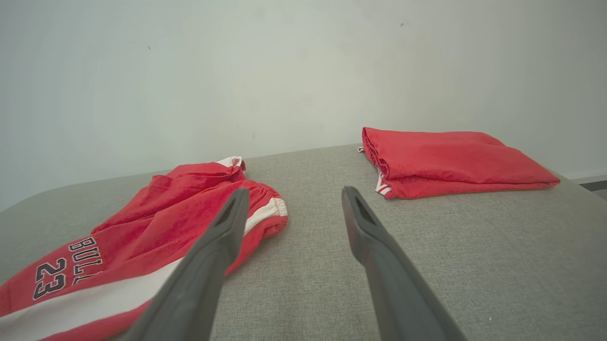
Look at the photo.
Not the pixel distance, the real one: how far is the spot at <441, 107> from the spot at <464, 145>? 32.9 centimetres
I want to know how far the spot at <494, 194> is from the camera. 26.8 centimetres
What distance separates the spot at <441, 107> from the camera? 58.3 centimetres
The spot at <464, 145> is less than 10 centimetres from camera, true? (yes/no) no
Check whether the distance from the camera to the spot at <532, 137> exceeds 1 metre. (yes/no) no
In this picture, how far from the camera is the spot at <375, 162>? 34.4 centimetres
